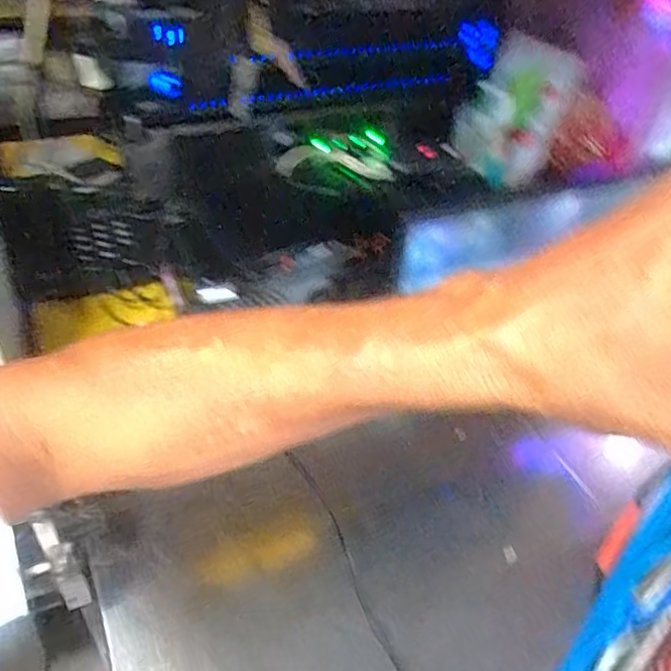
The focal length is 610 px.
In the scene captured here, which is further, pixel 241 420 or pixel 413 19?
pixel 413 19

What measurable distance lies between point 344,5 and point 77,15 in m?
0.28

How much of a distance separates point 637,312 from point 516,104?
0.59 metres

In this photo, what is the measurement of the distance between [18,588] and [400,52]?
2.395 feet

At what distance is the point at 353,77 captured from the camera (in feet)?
2.39

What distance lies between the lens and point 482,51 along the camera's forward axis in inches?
30.28

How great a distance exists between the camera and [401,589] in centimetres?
68.0

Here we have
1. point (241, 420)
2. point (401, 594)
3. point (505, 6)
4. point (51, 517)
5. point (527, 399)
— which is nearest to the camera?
point (527, 399)

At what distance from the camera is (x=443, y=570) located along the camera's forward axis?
680 millimetres

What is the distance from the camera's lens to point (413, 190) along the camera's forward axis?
29.90 inches

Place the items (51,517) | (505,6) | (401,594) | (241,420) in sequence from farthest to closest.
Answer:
(505,6)
(401,594)
(51,517)
(241,420)

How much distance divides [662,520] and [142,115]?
58.5 centimetres

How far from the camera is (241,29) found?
607mm

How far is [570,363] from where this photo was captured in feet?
0.66

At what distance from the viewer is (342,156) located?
2.413ft

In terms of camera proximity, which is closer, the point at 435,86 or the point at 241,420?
the point at 241,420

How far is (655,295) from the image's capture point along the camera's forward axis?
18.1 centimetres

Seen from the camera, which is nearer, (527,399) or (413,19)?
(527,399)

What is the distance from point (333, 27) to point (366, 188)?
180 mm

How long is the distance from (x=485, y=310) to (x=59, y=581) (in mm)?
678

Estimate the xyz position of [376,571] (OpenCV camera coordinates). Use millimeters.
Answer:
(46, 269, 700)

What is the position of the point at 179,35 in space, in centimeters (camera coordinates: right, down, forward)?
(-14.9, -28.8, 59.0)

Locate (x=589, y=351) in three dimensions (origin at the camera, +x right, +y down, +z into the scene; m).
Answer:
(0.081, 0.005, 0.196)
